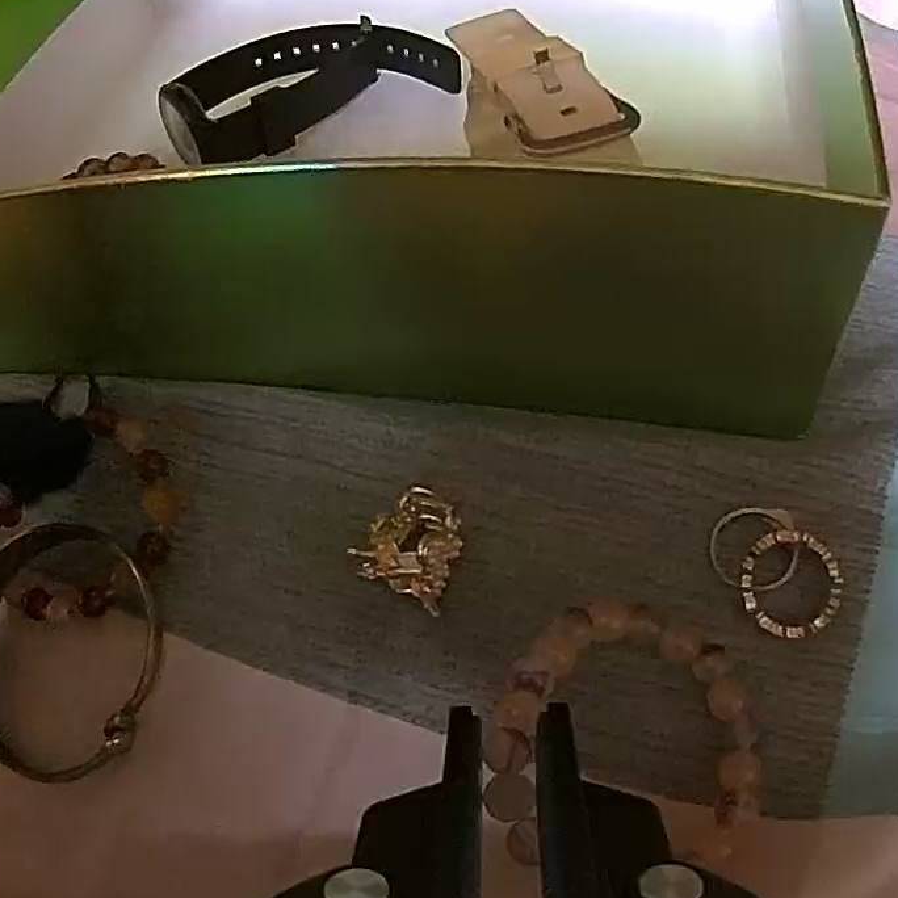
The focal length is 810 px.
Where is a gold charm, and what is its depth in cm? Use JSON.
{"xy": [411, 545], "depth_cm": 16.8}
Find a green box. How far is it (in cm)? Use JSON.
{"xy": [616, 290], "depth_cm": 13.9}
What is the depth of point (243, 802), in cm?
15.2
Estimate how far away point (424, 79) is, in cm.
23.9
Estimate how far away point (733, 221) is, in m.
0.117
